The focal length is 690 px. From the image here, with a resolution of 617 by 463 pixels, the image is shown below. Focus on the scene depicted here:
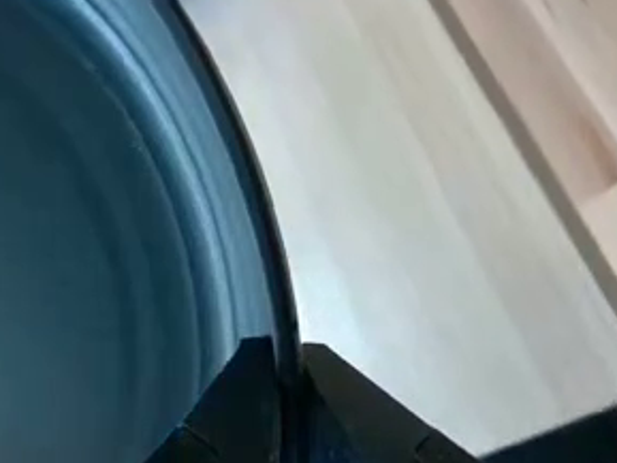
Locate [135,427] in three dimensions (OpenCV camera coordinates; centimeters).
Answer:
(-3.4, 3.8, 12.9)

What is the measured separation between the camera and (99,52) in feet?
0.37

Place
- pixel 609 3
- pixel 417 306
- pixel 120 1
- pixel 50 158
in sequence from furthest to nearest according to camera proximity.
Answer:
pixel 609 3, pixel 417 306, pixel 50 158, pixel 120 1

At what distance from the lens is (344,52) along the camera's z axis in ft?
0.72

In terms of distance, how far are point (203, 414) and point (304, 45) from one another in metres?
0.17

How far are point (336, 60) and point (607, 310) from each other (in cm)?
10.9

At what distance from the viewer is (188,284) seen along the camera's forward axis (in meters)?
0.12

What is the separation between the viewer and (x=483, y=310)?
182mm

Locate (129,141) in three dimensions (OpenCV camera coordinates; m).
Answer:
(-0.031, -0.015, 0.117)

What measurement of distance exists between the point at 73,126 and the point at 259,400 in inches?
2.66

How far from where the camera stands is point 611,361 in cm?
16.0

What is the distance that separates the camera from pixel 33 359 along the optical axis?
137 millimetres

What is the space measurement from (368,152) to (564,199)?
0.191ft

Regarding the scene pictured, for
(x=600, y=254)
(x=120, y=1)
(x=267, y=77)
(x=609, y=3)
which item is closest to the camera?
(x=120, y=1)

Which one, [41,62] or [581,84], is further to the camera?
[581,84]

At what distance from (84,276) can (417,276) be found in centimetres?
9.9

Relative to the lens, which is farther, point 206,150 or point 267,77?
point 267,77

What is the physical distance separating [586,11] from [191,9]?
0.17 meters

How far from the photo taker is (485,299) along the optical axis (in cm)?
18.2

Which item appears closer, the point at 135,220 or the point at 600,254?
the point at 135,220

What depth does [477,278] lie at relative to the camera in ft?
0.60

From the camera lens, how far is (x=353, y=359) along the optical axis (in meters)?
0.21

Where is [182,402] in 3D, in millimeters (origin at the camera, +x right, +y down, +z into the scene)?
(-23, 31, 124)
